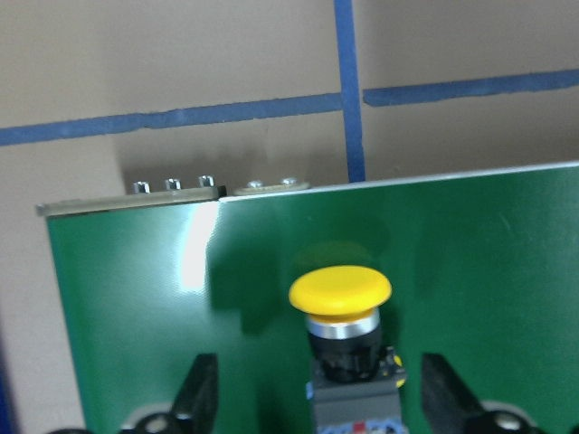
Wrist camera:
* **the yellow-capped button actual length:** 1.7 inches.
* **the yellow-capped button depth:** 6.7 inches.
